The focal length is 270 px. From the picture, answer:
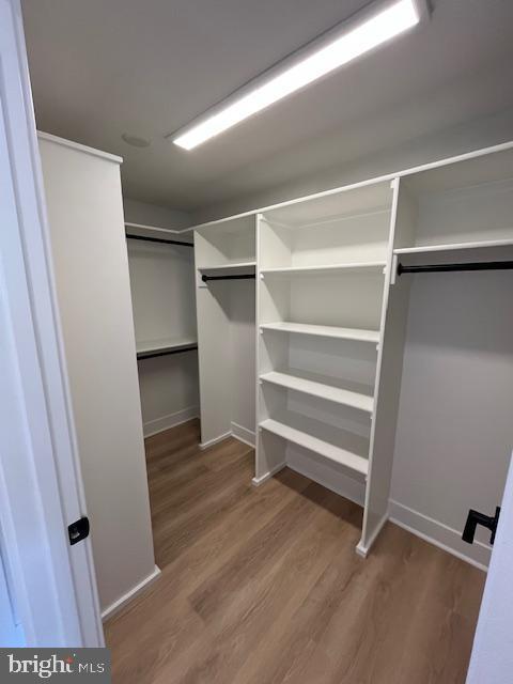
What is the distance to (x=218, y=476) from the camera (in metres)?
2.46

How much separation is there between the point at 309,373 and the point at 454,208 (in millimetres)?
1408

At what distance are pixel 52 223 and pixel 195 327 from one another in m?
2.35

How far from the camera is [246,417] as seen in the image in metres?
2.95

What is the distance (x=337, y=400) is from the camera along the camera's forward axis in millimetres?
1769

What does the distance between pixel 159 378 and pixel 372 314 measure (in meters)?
2.41

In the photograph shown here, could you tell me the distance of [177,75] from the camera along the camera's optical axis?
1.11 m

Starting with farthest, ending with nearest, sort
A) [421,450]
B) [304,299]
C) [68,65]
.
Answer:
[304,299] → [421,450] → [68,65]

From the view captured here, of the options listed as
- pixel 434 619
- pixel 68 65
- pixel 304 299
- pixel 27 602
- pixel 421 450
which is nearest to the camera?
pixel 27 602

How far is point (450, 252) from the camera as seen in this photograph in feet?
5.17

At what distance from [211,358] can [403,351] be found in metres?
1.74

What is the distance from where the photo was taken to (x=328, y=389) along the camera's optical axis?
6.34ft

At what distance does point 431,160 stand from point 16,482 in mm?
2206

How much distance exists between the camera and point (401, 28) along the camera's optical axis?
883 millimetres

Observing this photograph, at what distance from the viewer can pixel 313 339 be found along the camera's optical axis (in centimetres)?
222

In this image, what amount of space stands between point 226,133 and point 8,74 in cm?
123

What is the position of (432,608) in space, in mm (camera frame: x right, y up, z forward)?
(925, -1403, 1442)

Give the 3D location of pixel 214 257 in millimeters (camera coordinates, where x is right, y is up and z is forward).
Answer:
(-404, 813, 2625)

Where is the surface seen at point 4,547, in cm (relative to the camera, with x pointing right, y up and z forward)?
(-62, -50, 67)

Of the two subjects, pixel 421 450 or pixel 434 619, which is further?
pixel 421 450

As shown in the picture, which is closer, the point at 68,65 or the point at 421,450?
the point at 68,65

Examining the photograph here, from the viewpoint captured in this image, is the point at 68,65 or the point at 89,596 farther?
the point at 68,65

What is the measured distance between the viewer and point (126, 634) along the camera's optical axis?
1338mm
